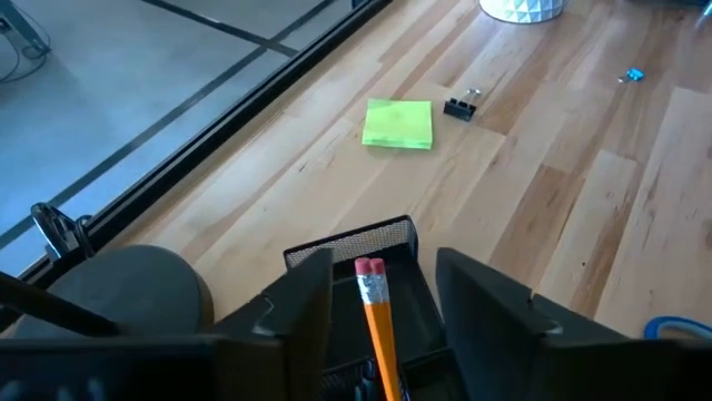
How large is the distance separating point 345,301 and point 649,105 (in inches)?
16.04

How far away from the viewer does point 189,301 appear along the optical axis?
289 mm

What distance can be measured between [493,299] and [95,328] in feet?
0.958

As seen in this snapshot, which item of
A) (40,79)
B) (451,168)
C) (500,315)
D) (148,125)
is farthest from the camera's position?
(40,79)

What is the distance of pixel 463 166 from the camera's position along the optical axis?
0.378 meters

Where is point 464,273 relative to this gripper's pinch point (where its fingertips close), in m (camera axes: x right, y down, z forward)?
(0.015, -0.002, -0.023)

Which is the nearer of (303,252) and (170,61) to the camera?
(303,252)

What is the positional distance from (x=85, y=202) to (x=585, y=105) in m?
1.905

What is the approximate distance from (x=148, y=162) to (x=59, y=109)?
32.40 inches

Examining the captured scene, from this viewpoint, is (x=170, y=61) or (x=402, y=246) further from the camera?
(x=170, y=61)

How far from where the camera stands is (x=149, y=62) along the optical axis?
7.307ft

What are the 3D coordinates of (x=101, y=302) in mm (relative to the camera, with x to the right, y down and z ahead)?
(-210, 81, 292)

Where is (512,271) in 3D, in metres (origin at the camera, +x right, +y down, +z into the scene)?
(0.132, 0.058, 0.307)

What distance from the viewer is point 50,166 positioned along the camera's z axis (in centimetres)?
175.0

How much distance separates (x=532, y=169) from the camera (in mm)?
368

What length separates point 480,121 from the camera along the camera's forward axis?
1.359ft

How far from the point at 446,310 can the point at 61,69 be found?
9.896 feet

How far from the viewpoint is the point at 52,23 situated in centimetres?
260.5

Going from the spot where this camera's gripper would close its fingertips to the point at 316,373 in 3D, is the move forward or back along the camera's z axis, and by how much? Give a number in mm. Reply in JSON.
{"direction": "back", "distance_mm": 28}

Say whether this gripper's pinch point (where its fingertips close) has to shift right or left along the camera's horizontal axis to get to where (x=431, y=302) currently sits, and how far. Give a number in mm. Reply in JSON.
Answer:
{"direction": "right", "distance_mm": 49}

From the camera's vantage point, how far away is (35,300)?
0.214 m

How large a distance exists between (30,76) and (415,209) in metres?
2.955

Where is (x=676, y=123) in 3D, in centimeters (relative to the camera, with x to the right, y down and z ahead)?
(34.6, -8.7, 38.7)

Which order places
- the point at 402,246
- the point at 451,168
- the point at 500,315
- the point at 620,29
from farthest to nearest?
the point at 620,29 → the point at 451,168 → the point at 402,246 → the point at 500,315

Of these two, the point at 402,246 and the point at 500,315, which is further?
the point at 402,246

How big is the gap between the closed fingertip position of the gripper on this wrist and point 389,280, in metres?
0.205

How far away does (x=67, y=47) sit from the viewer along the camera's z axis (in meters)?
2.410
